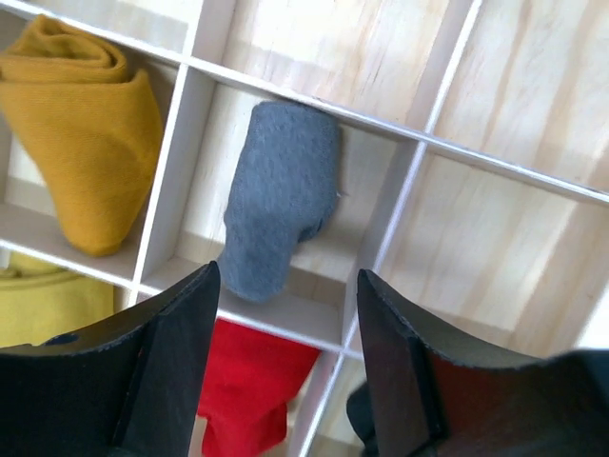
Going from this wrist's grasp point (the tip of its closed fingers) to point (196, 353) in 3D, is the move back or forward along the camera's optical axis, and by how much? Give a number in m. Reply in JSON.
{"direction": "back", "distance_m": 0.031}

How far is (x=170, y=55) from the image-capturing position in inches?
6.07

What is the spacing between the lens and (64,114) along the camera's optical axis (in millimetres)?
150

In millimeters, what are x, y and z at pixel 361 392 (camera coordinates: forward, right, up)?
(234, 37, -102)

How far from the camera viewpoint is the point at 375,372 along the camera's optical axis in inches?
4.44

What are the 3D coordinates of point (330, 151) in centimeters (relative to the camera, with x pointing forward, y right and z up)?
(17.2, 1.3, 3.7)

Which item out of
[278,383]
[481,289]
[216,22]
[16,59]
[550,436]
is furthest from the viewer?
[481,289]

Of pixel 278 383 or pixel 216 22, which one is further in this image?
pixel 278 383

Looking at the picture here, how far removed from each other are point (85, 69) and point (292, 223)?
0.106 metres

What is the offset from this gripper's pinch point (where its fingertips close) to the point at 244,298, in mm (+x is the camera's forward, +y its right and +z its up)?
(47, -25, -18)

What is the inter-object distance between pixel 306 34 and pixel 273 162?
0.257 ft

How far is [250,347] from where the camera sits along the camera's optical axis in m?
0.195

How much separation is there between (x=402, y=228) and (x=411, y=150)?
0.190 ft

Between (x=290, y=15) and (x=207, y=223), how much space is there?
0.398ft

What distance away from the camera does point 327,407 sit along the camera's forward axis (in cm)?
24.5

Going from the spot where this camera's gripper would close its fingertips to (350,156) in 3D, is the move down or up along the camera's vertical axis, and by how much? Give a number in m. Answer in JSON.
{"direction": "up", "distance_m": 0.059}

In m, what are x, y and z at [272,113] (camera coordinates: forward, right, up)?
(0.164, -0.013, 0.052)

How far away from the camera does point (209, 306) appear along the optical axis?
0.437 ft

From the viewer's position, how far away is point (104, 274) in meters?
0.181

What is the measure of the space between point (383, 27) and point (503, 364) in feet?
0.595

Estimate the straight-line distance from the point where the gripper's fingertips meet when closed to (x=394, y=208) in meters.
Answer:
0.058

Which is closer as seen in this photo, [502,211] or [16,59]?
[16,59]

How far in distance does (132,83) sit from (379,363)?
0.151 metres

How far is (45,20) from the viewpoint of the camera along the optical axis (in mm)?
147

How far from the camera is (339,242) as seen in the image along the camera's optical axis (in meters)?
0.219

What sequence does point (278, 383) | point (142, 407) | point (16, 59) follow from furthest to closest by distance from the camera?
point (278, 383) → point (16, 59) → point (142, 407)

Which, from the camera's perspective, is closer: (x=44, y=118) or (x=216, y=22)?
(x=44, y=118)
